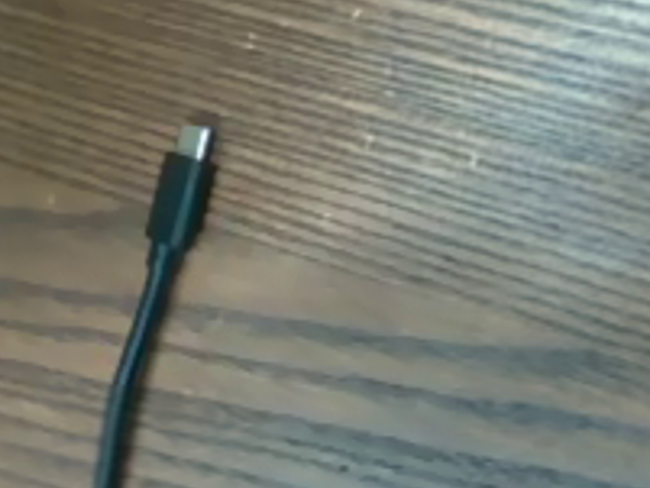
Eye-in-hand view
the spot at (208, 163) distance from lens: 23 cm.
the spot at (451, 69) camera range: 21 cm.
depth excess of the spot at (72, 405) over the spot at (451, 260): 3 cm.
